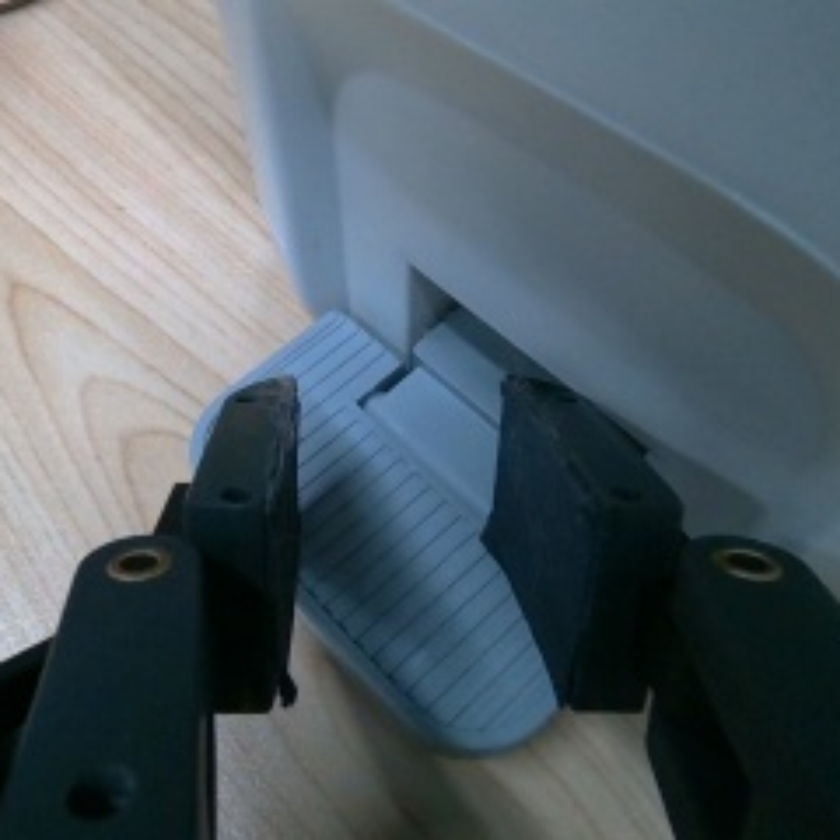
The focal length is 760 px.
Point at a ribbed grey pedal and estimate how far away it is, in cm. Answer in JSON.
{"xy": [407, 603], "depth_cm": 10.0}
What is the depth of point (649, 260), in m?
0.065
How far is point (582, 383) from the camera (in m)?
0.086
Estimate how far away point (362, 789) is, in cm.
11.0
